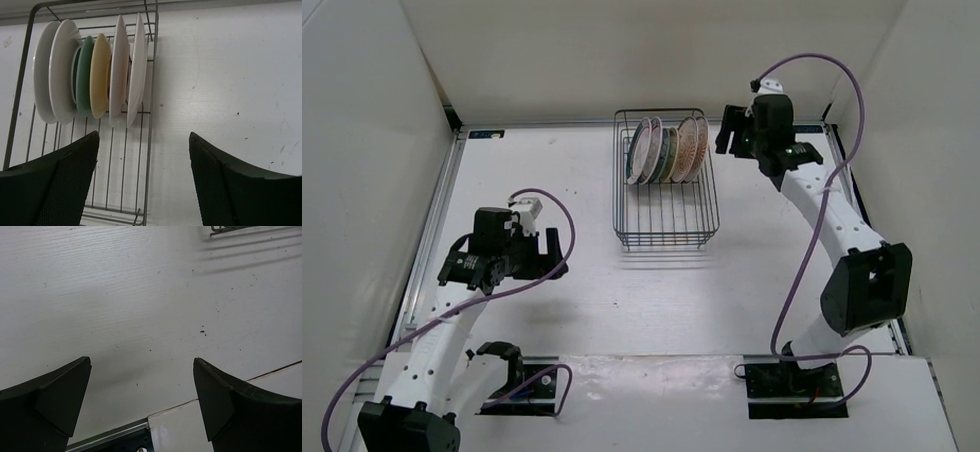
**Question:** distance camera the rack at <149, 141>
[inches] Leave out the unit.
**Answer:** 14.6

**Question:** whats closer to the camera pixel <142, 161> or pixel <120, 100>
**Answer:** pixel <120, 100>

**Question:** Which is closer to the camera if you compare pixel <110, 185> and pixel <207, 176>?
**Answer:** pixel <207, 176>

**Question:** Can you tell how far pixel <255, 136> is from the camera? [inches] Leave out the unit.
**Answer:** 13.4

